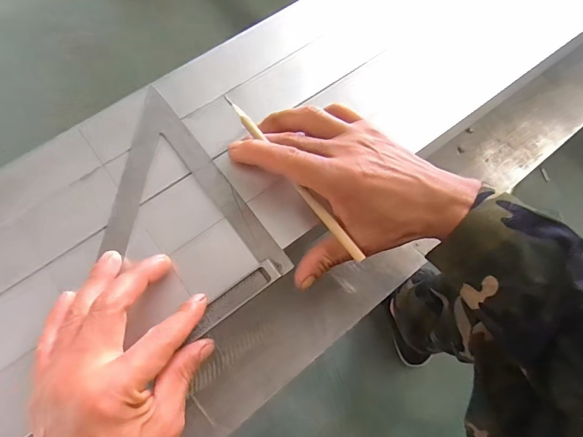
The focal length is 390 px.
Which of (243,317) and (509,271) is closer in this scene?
(509,271)

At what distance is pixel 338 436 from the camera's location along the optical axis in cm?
74.3

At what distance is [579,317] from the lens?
10.92 inches

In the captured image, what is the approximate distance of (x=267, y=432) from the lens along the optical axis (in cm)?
74.3

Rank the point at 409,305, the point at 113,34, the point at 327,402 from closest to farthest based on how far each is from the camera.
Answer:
the point at 409,305 → the point at 327,402 → the point at 113,34

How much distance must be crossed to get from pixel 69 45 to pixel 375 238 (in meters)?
1.077

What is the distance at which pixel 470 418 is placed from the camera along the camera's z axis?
0.457 metres

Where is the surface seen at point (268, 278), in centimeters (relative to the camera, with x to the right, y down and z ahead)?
(-1.8, 4.6, 29.8)

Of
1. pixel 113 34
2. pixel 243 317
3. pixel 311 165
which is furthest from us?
pixel 113 34

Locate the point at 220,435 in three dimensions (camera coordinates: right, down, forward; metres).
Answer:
(-0.064, 0.196, 0.350)

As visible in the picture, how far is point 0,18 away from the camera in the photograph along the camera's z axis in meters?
0.955

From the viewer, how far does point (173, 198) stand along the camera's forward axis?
1.060 feet

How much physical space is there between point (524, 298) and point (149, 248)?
0.934ft

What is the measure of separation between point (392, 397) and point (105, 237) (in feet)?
2.198

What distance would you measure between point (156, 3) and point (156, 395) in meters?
1.167

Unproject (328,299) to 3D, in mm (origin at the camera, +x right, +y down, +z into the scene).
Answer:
(38, 83, 396)

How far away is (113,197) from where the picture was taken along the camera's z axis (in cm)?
32.1

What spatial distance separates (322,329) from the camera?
386 millimetres

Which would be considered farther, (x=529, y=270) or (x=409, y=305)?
(x=409, y=305)

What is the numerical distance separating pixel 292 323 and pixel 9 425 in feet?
0.758

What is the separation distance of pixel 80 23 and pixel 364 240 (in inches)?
43.72

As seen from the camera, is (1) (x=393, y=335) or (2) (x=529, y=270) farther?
(1) (x=393, y=335)

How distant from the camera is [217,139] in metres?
0.341
